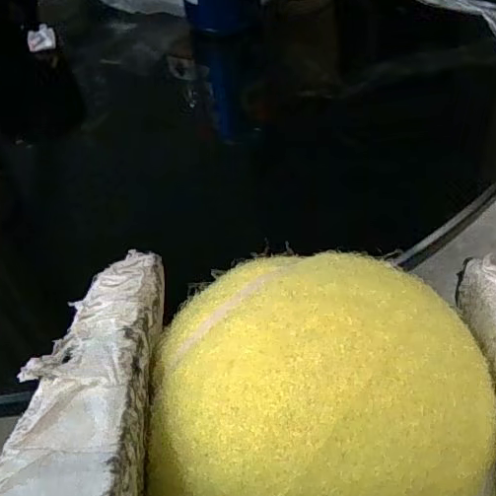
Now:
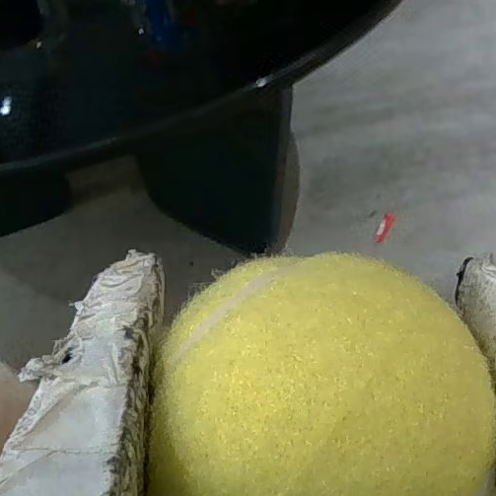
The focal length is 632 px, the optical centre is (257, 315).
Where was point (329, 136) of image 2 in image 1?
hidden
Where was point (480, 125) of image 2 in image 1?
out of view
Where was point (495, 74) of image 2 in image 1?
out of view
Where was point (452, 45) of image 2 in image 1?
out of view
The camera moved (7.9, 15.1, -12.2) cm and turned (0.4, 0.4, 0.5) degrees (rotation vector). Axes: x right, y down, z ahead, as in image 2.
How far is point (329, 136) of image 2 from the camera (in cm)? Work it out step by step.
Match in image 1: hidden, so can't triangulate
Estimated depth ≈ 110.1 cm
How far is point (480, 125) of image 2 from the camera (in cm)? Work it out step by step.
Match in image 1: out of view, so can't triangulate
Estimated depth ≈ 108.9 cm
